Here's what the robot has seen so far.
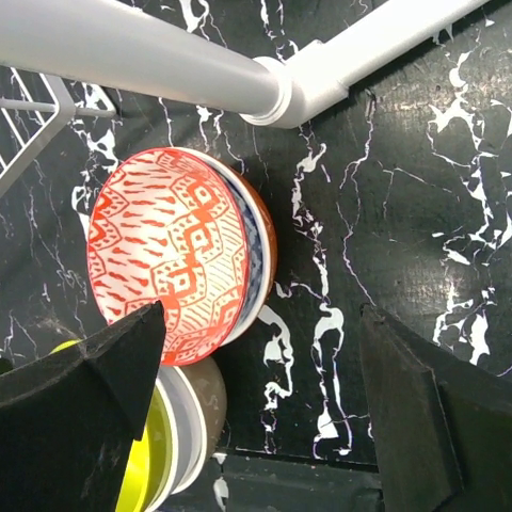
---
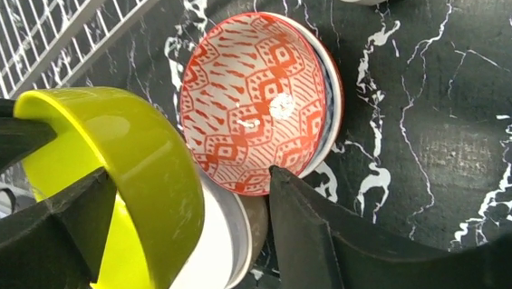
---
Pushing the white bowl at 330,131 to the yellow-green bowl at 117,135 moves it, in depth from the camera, closer
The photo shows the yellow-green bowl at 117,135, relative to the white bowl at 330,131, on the left.
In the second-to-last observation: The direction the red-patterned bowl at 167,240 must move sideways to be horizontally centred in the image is right.
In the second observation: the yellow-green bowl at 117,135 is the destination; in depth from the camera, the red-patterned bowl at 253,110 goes closer
